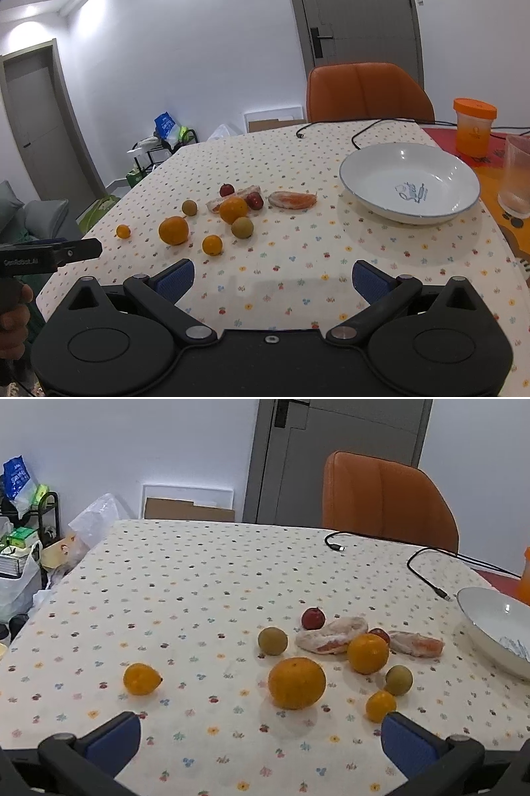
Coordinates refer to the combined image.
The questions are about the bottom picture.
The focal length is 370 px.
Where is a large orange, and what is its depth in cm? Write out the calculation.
Location: (296, 683)
Edge pixels: (267, 683), (326, 683)
Span in the image = 326 − 267 = 59 px
True span ≈ 4.5 cm
Depth = focal length × true span / span in the image = 370 × 4.5 / 59 = 28.2 cm
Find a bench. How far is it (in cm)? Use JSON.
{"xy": [187, 575], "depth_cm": 45.0}
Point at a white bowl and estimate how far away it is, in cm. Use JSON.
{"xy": [529, 666], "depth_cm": 32.4}
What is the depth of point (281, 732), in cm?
26.1
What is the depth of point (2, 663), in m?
0.264
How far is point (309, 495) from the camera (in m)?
1.773
